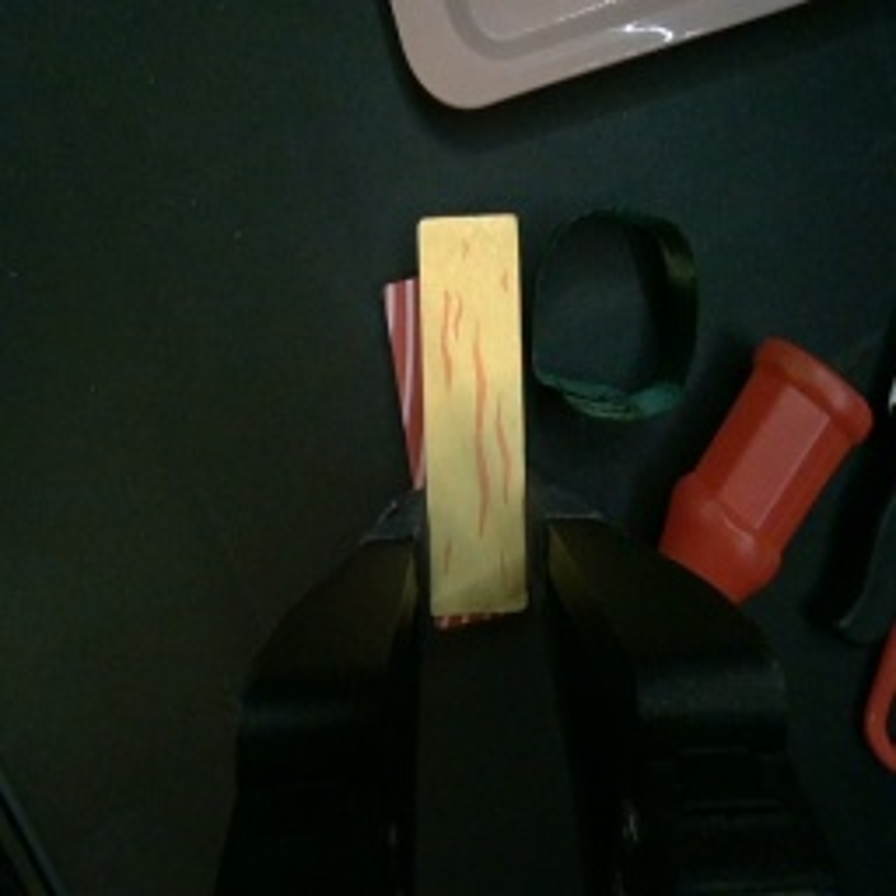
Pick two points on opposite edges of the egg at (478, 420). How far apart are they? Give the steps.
Actual size ≈ 2.3 cm
Edge pixels: (424, 422), (522, 420)
Size in the image = √((522 - 424)² + (422 - 420)²) = 98 px
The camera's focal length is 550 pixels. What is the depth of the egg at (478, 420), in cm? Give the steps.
Depth = focal length · actual size / size in the image = 550 · 2.3 / 98 = 12.9 cm
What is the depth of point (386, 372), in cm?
15.7
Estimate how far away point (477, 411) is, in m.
0.129
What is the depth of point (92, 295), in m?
0.159
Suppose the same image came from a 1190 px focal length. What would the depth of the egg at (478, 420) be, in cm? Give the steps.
Depth = focal length · actual size / size in the image = 1190 · 2.3 / 98 = 27.9 cm
